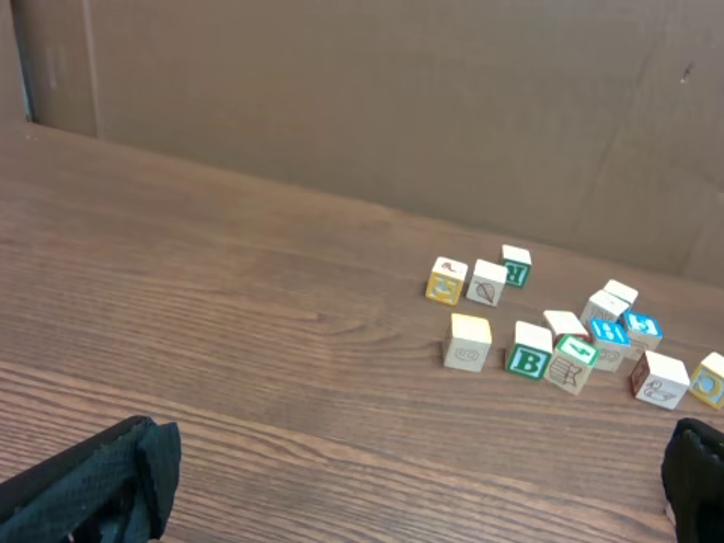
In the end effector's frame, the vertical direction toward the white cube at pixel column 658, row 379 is down.
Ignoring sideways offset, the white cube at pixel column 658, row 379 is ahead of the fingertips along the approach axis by 23.5 centimeters.
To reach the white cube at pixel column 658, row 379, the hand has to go right.
